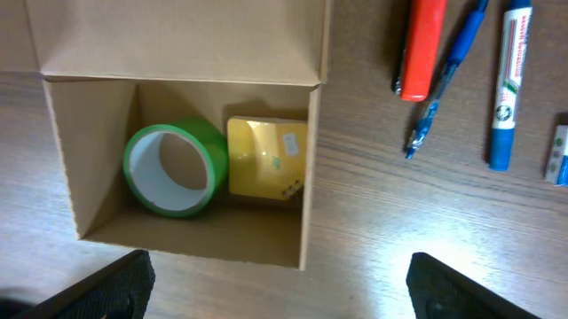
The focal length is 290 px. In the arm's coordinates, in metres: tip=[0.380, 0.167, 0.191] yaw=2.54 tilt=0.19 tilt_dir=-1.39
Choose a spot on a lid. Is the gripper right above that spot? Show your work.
Lid: pixel (200, 40)
Spot straight below the gripper: (303, 166)
Gap right in the image ≈ -0.065 m
Gap up in the image ≈ 0.079 m
Image right, in the arm's axes = (cos(yaw), sin(yaw)) = (cos(2.54), sin(2.54)) = (-0.824, 0.566)
Image up, in the arm's axes = (-sin(yaw), cos(yaw)) = (-0.566, -0.824)
Move = gap right * image right + gap up * image up = -0.065 * (-0.824, 0.566) + 0.079 * (-0.566, -0.824) = (0.009, -0.102) m
Goal = tip + move = (0.380, 0.167) + (0.009, -0.102) = (0.389, 0.065) m
Length of the move = sqrt(0.009^2 + (-0.102)^2) = 0.102 m
Lined up (within 0.02 m)? 0.102 >= 0.02, so no
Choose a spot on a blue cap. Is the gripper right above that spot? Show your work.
Blue cap: pixel (501, 136)
Spot straight below the gripper: (303, 166)
Gap right in the image ≈ 0.165 m
Gap up in the image ≈ 0.010 m
Image right, in the arm's axes = (cos(yaw), sin(yaw)) = (cos(2.54), sin(2.54)) = (-0.824, 0.566)
Image up, in the arm's axes = (-sin(yaw), cos(yaw)) = (-0.566, -0.824)
Move = gap right * image right + gap up * image up = 0.165 * (-0.824, 0.566) + 0.010 * (-0.566, -0.824) = (-0.142, 0.085) m
Goal = tip + move = (0.380, 0.167) + (-0.142, 0.085) = (0.238, 0.252) m
Length of the move = sqrt((-0.142)^2 + 0.085^2) = 0.165 m
Lined up (within 0.02 m)? 0.165 >= 0.02, so no
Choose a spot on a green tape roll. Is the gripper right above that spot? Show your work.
Green tape roll: pixel (174, 200)
Spot straight below the gripper: (303, 166)
Gap right in the image ≈ -0.134 m
Gap up in the image ≈ -0.065 m
Image right, in the arm's axes = (cos(yaw), sin(yaw)) = (cos(2.54), sin(2.54)) = (-0.824, 0.566)
Image up, in the arm's axes = (-sin(yaw), cos(yaw)) = (-0.566, -0.824)
Move = gap right * image right + gap up * image up = -0.134 * (-0.824, 0.566) + (-0.065) * (-0.566, -0.824) = (0.147, -0.022) m
Goal = tip + move = (0.380, 0.167) + (0.147, -0.022) = (0.527, 0.145) m
Length of the move = sqrt(0.147^2 + (-0.022)^2) = 0.149 m
Lined up (within 0.02 m)? 0.149 >= 0.02, so no
